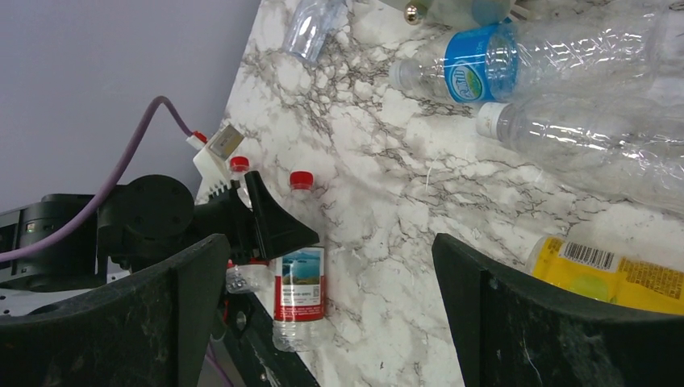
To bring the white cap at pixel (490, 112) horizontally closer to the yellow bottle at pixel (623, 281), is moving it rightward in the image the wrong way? no
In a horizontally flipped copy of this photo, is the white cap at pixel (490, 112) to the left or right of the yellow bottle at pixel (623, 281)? right
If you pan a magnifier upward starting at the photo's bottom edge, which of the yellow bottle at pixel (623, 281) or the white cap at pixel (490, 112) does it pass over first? the yellow bottle
